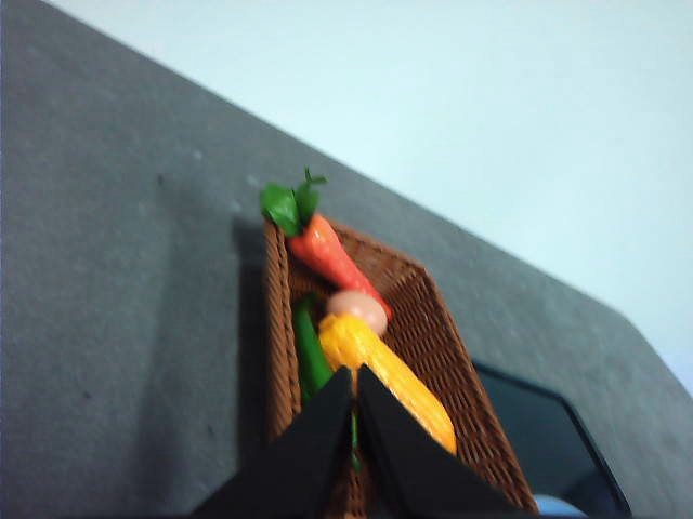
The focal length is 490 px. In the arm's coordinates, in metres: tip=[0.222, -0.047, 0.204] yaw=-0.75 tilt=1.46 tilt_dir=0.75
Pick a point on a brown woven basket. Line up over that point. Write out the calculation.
Brown woven basket: at (422, 334)
Going straight down, the gripper lands: below the picture
Error right in the picture: about 0.162 m
Error up in the picture: about 0.287 m
Picture right, in the arm's axes = (cos(yaw), sin(yaw)) = (cos(-0.75), sin(-0.75)) = (0.732, -0.682)
Picture up, in the arm's axes = (-sin(yaw), cos(yaw)) = (0.682, 0.732)
Move = error right * picture right + error up * picture up = 0.162 * (0.732, -0.682) + 0.287 * (0.682, 0.732) = (0.314, 0.100) m
New position = tip + move = (0.222, -0.047) + (0.314, 0.100) = (0.536, 0.053) m
Distance to move = sqrt(0.314^2 + 0.100^2) = 0.330 m
Lined up before moving (within 0.02 m)? 0.330 >= 0.02, so no
